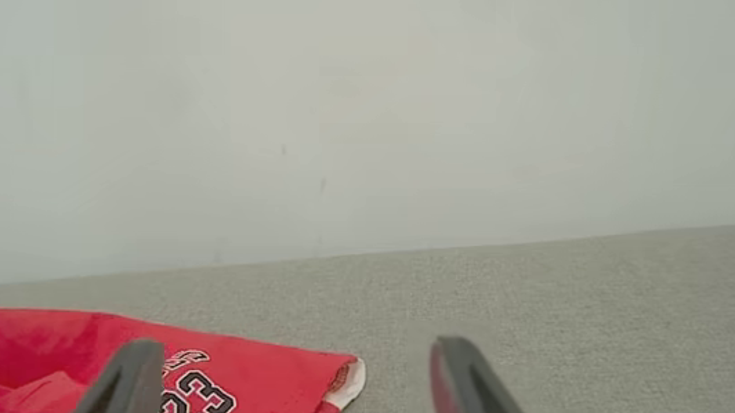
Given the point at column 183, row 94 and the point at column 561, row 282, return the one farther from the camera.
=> the point at column 183, row 94
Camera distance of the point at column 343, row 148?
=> 621 mm
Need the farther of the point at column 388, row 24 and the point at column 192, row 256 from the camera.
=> the point at column 192, row 256
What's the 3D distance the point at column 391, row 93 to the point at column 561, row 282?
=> 248 mm
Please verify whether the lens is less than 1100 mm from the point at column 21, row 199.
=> yes
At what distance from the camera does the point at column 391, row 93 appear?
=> 599 mm
